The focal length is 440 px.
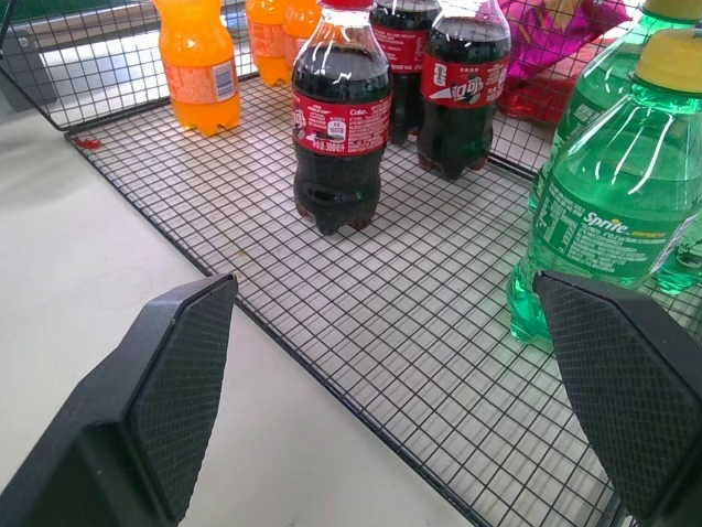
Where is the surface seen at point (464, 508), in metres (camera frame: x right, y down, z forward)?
(0.049, 0.106, 0.187)

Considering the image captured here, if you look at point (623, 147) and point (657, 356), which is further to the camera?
point (623, 147)

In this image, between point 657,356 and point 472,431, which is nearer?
point 657,356

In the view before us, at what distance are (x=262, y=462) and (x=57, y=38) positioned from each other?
469 mm

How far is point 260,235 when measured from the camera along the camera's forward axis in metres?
0.315

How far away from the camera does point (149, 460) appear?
0.200 ft

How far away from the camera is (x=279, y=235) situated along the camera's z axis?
31.6 centimetres

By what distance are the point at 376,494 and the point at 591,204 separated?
15.5 cm

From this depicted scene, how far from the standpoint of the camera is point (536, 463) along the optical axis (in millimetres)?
203

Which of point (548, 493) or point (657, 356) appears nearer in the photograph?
point (657, 356)

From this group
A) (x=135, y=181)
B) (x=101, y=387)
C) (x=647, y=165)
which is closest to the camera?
(x=101, y=387)

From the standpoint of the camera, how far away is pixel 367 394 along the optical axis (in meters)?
0.226

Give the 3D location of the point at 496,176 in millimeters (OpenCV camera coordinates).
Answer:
(128, -76, 383)

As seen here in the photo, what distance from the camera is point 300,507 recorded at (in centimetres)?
18.5

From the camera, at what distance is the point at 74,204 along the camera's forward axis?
335 mm

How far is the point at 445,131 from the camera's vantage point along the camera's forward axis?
0.337m

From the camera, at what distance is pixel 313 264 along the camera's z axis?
296mm

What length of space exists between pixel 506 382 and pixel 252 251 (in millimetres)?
180

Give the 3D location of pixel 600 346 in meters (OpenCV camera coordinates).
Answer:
(0.045, 0.015, 0.079)

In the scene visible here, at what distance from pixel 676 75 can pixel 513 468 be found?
0.175 m

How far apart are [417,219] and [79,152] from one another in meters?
0.309

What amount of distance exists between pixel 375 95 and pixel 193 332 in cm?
21.8

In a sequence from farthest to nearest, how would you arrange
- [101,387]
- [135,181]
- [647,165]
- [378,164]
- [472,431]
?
[135,181] > [378,164] > [472,431] > [647,165] > [101,387]
